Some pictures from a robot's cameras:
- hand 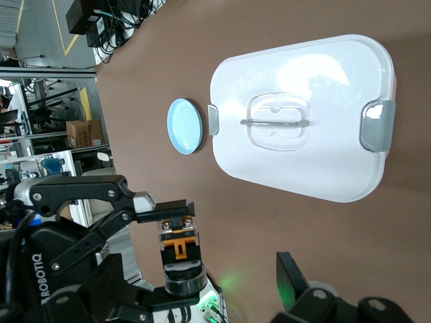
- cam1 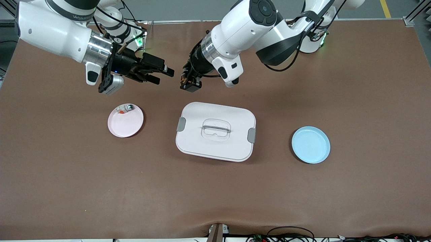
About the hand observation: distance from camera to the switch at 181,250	19.3 cm.
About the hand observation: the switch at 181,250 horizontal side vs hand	Left.
